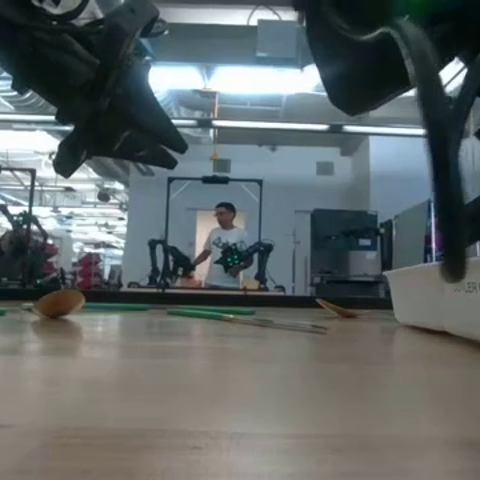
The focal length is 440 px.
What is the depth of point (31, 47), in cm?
33.3
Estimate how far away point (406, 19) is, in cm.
17.8
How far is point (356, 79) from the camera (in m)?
0.201
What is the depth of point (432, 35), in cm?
19.0
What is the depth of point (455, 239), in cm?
24.6
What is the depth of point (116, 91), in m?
0.332
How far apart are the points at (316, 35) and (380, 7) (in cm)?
4.4
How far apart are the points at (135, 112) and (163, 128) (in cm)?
2.8
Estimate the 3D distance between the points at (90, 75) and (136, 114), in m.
0.047
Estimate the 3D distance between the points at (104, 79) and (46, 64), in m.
0.044
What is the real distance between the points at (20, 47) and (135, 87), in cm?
8.7
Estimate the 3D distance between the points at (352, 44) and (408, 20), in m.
0.025
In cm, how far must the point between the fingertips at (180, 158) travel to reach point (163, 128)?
3.3
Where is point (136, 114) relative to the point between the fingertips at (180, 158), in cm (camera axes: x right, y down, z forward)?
-2.9, -2.8, -4.3
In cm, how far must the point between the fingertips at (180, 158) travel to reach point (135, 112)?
6.0
